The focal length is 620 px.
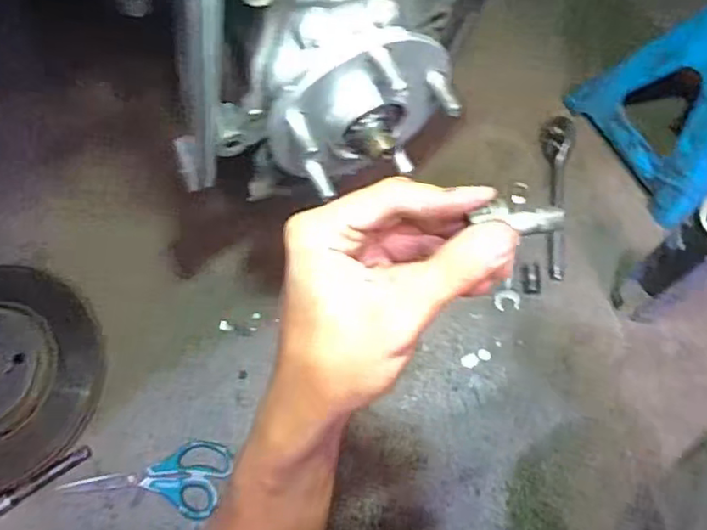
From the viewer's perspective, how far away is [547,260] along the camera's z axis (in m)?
0.827

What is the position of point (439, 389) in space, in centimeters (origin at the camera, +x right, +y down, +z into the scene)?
(10.7, 15.5, 77.4)

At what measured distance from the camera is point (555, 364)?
2.596ft

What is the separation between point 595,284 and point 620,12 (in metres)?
0.447

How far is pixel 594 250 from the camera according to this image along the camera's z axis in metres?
0.839

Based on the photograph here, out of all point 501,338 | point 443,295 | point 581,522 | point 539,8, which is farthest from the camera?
point 539,8

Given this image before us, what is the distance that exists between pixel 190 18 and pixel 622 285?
65.1 cm

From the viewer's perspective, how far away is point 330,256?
27.8cm

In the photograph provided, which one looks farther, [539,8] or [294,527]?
[539,8]

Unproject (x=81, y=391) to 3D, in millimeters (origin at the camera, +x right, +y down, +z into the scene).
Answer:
(-340, 158, 766)

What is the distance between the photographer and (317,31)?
39.3 cm

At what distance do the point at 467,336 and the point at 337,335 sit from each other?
21.60 inches

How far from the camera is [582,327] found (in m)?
0.803

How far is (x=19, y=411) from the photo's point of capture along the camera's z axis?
0.726 meters

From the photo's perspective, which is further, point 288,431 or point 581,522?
point 581,522

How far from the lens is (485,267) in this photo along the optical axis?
0.261 metres

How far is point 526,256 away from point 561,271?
50 millimetres

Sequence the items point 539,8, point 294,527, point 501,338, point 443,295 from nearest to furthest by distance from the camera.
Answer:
point 443,295 → point 294,527 → point 501,338 → point 539,8

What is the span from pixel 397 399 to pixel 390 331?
20.44 inches

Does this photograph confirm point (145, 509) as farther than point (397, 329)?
Yes

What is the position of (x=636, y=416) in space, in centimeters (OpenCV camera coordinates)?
(34.2, 18.4, 76.0)

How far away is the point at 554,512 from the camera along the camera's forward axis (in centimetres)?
71.7

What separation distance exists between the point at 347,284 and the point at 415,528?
53.3 cm
